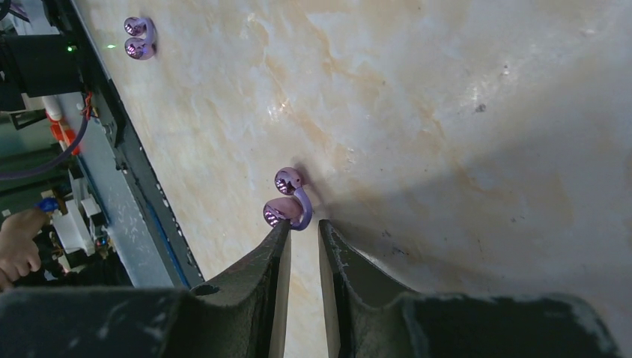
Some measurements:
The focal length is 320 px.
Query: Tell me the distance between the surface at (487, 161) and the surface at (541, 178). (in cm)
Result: About 1.3 centimetres apart.
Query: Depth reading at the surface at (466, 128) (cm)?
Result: 8.9 centimetres, roughly.
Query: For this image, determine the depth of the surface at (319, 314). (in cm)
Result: I'd say 18.3 centimetres.
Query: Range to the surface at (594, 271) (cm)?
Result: Depth: 7.8 centimetres.
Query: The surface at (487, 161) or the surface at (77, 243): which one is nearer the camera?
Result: The surface at (487, 161) is in front.
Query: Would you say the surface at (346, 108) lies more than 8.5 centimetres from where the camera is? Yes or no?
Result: yes
